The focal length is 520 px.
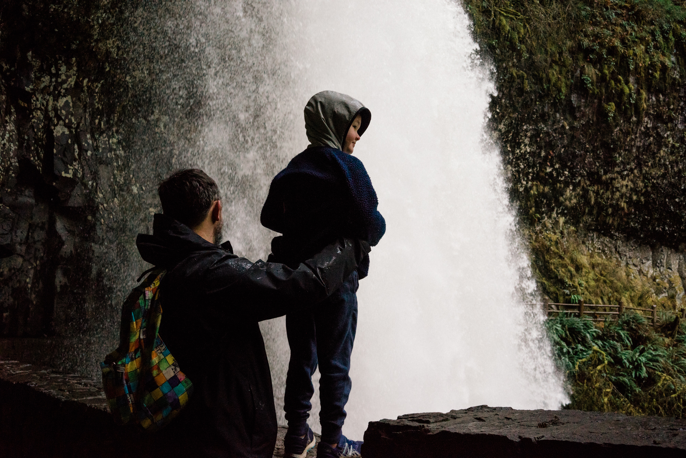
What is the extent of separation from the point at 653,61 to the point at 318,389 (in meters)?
13.7

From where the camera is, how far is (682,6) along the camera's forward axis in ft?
48.1

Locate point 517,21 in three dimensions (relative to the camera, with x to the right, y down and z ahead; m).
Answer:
(4.28, -5.11, 12.80)

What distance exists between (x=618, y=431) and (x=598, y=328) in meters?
10.5

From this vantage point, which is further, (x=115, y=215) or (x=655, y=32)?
(x=655, y=32)

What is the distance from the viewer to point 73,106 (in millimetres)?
6664

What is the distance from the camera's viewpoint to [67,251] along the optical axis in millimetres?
6383

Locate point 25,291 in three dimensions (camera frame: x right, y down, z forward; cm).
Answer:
(-362, 71, 595)

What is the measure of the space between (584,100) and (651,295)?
5396 mm

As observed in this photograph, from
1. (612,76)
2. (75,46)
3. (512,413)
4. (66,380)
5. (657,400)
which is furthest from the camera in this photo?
(612,76)

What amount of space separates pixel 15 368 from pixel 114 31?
516 centimetres

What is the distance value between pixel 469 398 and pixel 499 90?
8.77m

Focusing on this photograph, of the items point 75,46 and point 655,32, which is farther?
point 655,32

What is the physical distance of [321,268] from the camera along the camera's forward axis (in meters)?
1.56

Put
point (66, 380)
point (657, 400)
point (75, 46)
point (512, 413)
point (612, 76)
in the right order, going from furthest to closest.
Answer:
1. point (612, 76)
2. point (657, 400)
3. point (75, 46)
4. point (66, 380)
5. point (512, 413)

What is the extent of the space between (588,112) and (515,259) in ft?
16.8

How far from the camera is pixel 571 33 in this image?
1350 centimetres

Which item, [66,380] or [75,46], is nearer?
[66,380]

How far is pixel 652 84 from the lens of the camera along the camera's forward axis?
14.2m

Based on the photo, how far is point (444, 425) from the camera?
163 cm

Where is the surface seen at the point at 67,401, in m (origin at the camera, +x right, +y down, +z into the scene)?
(-1.38, 0.86, 2.61)

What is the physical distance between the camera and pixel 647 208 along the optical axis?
47.6 ft

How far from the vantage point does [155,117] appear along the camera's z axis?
7.65 metres
